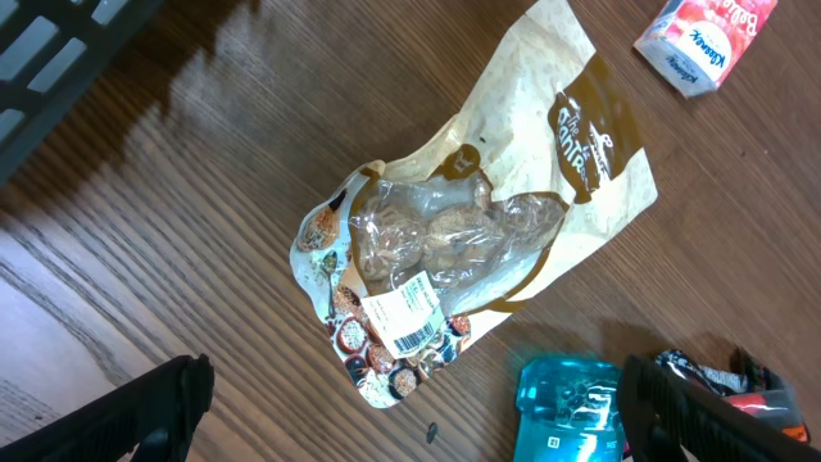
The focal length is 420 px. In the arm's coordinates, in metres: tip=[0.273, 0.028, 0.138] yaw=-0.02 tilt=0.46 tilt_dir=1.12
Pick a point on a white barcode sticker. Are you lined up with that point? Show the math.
White barcode sticker: at (403, 312)
Going straight down, the gripper lands at: (361, 287)
Error right in the image ≈ 0.022 m
Error up in the image ≈ -0.015 m
Image right, in the arm's axes = (cos(yaw), sin(yaw)) = (cos(-0.02), sin(-0.02)) = (1.000, -0.020)
Image up, in the arm's axes = (-sin(yaw), cos(yaw)) = (0.020, 1.000)
Move = error right · image right + error up · image up = 0.022 · (1.000, -0.020) + (-0.015) · (0.020, 1.000) = (0.022, -0.015) m
Goal = tip + move = (0.273, 0.028) + (0.022, -0.015) = (0.295, 0.013) m
Distance to move = √(0.022² + (-0.015)²) = 0.027 m
Lined up (within 0.02 m)? 0.027 ≥ 0.02, so no
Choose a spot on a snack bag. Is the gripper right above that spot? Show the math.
Snack bag: at (454, 226)
Going straight down, the gripper lands at: (361, 287)
Error right in the image ≈ 0.047 m
Error up in the image ≈ 0.032 m
Image right, in the arm's axes = (cos(yaw), sin(yaw)) = (cos(-0.02), sin(-0.02)) = (1.000, -0.020)
Image up, in the arm's axes = (-sin(yaw), cos(yaw)) = (0.020, 1.000)
Move = error right · image right + error up · image up = 0.047 · (1.000, -0.020) + 0.032 · (0.020, 1.000) = (0.048, 0.031) m
Goal = tip + move = (0.273, 0.028) + (0.048, 0.031) = (0.321, 0.059) m
Distance to move = √(0.048² + 0.031²) = 0.057 m
Lined up (within 0.02 m)? 0.057 ≥ 0.02, so no
